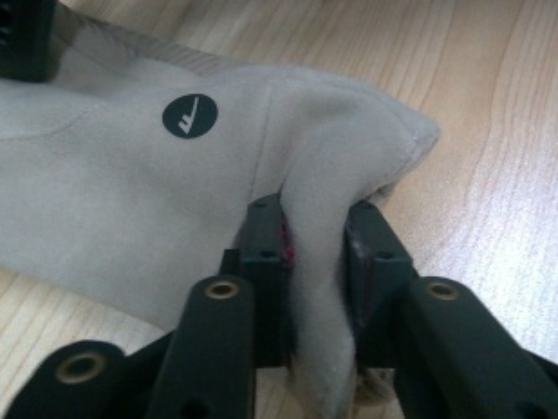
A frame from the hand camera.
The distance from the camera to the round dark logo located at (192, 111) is 12.2cm.
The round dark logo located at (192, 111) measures 1.7cm across.
